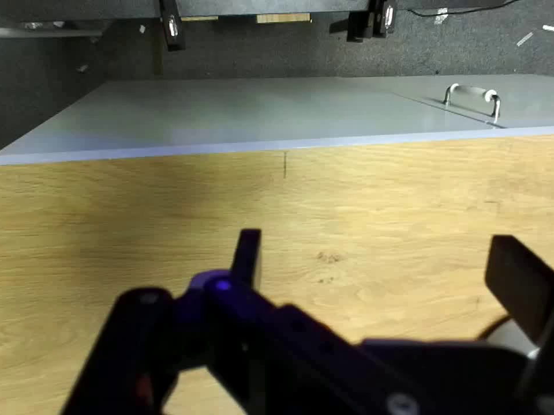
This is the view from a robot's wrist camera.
Depth of point column 137, row 164 from the viewer?
roughly 36.5 centimeters
In terms of distance from the camera, does point column 340, row 67 exceed point column 44, row 55? True or false?
true
how far is point column 44, row 55 from point column 340, row 67 in real life
roughly 86.0 centimeters
Under 60 centimeters from the camera, point column 502, row 71? True or false?
false
Say the depth of point column 188, row 146.
roughly 38.0 centimeters
what's the real distance point column 137, row 164 to point column 188, row 146
roughly 4.7 centimeters
What's the straight distance from point column 26, row 206 over to point column 475, row 80?
roughly 128.8 centimeters
